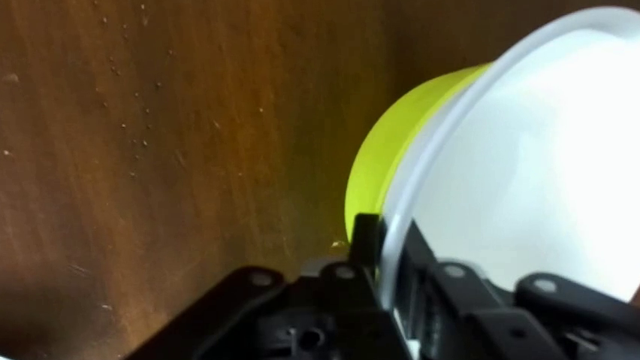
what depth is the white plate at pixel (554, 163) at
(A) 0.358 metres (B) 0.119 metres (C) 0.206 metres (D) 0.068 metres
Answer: (C) 0.206 metres
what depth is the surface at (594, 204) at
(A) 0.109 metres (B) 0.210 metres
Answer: (B) 0.210 metres
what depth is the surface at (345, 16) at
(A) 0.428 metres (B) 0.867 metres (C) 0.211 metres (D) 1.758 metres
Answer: (C) 0.211 metres
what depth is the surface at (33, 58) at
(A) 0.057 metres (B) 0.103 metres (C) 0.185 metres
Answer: (C) 0.185 metres
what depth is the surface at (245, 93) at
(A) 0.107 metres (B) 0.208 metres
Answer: (B) 0.208 metres
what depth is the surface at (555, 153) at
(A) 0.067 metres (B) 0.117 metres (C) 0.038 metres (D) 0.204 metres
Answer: (D) 0.204 metres
